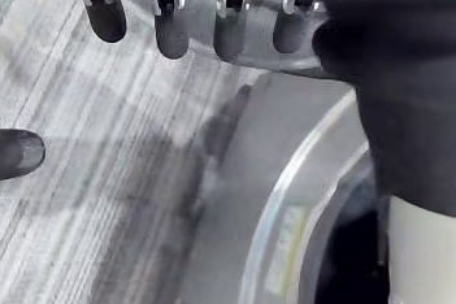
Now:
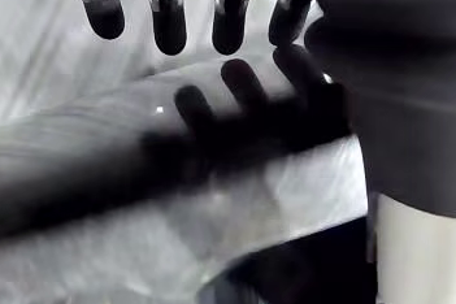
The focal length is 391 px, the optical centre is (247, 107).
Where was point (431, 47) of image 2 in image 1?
on the gripper
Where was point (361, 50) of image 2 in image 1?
on the gripper
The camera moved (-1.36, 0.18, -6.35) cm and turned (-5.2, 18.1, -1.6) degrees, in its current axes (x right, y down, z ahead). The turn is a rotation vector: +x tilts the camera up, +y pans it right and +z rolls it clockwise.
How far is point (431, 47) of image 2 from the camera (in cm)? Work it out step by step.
Same point in image 1: it moves with the camera, so can't triangulate
Depth by eye ~ 5.2 cm
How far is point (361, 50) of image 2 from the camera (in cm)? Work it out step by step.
Same point in image 1: it moves with the camera, so can't triangulate
Depth by eye ~ 5.7 cm
